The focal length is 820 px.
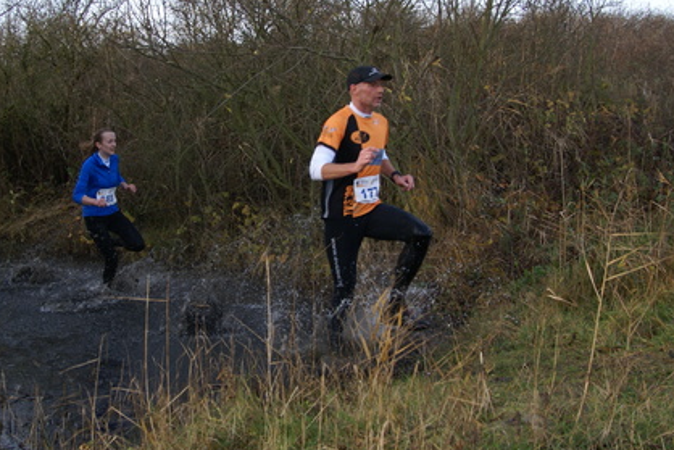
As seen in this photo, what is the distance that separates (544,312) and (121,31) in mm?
7036

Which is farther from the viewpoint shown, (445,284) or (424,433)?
(445,284)

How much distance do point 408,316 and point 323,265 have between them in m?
1.77

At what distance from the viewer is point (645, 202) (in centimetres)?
797

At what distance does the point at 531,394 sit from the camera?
386 centimetres

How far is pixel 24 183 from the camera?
1252 cm

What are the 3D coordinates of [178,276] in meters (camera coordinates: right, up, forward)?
(-1.76, -0.57, 9.08)

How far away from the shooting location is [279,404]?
157 inches

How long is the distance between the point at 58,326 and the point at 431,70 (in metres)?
4.54

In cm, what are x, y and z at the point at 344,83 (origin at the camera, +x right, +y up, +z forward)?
(8, 153, 888)

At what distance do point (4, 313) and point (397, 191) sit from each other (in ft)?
13.3

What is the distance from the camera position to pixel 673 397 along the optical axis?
12.7 feet

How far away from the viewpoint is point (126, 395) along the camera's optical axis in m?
5.01

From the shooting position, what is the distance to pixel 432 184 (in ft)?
27.4

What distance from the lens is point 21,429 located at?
4588 millimetres

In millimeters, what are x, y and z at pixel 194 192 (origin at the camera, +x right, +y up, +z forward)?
(-1801, 406, 10289)

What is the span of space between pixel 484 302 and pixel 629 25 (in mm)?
10230

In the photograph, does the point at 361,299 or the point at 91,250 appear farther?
the point at 91,250

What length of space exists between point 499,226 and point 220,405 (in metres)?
3.67

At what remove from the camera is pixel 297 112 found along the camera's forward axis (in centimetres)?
925

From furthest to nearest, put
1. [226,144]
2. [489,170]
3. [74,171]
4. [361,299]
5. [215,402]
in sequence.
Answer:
[74,171], [226,144], [489,170], [361,299], [215,402]

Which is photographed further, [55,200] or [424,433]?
[55,200]

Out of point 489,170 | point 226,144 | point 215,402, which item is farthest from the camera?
point 226,144
